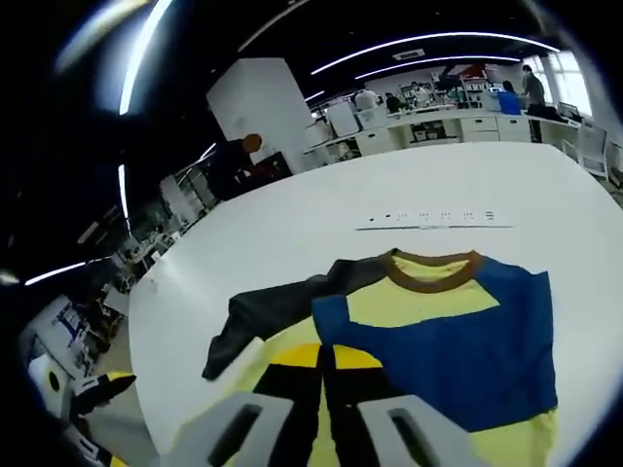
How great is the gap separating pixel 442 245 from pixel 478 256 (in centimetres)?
6.4

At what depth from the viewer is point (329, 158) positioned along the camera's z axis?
2.61m

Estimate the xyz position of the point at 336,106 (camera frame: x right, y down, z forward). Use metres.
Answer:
(0.159, -1.614, 1.888)

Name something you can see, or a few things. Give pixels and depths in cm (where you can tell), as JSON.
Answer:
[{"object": "blue panel", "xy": [457, 341]}, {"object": "thin marked strip", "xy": [437, 218], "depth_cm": 32.4}]

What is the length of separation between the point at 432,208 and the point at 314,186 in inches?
20.68

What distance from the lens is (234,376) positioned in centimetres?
22.8

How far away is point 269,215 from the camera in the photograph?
2.382 feet

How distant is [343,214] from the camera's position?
18.99 inches

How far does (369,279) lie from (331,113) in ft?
7.59

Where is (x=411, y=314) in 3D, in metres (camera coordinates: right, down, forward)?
(0.099, 0.072, 0.206)

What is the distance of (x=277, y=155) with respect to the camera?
243.3cm

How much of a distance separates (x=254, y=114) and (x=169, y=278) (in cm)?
251.1

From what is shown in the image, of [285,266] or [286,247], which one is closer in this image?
[285,266]

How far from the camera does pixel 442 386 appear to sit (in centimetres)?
11.5

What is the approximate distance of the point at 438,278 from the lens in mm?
223

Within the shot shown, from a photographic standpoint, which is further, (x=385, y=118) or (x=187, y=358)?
(x=385, y=118)

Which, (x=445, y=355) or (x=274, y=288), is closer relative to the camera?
(x=445, y=355)

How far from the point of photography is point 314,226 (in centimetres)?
49.3
